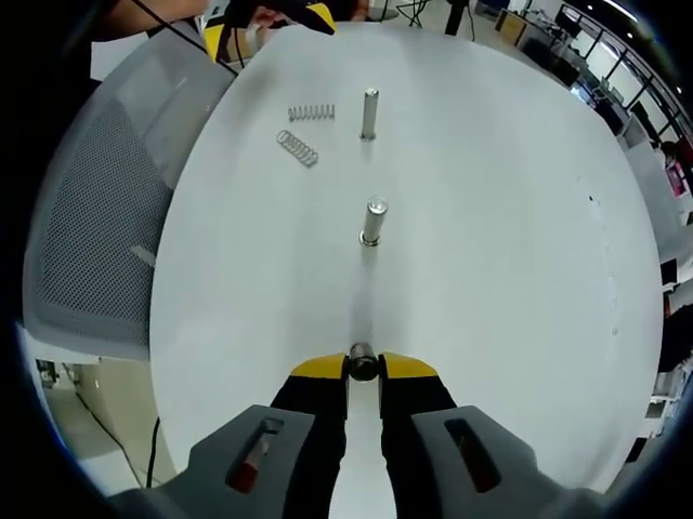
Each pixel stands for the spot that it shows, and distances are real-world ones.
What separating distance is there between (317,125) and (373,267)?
162 mm

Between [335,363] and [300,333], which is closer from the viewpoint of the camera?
[335,363]

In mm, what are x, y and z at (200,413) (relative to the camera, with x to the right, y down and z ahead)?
(-140, 143, 134)

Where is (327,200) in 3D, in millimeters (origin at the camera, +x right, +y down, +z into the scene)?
(-24, -47, 190)

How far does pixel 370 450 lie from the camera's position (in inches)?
5.28

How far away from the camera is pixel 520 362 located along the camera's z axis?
0.506 ft

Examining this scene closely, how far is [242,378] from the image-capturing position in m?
0.147

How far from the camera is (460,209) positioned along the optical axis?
19.2 centimetres

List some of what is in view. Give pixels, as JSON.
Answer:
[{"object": "grey mesh chair", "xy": [97, 215]}]

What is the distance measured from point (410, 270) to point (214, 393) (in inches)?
7.73

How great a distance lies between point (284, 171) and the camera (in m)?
0.198

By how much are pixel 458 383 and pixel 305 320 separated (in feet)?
0.434

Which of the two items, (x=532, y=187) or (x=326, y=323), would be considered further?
(x=532, y=187)

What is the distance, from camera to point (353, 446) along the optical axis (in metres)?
0.135

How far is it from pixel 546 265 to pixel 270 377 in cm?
28.1

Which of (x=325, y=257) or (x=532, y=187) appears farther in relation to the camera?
(x=532, y=187)

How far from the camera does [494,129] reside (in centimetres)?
23.0

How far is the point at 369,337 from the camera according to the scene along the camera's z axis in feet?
0.529
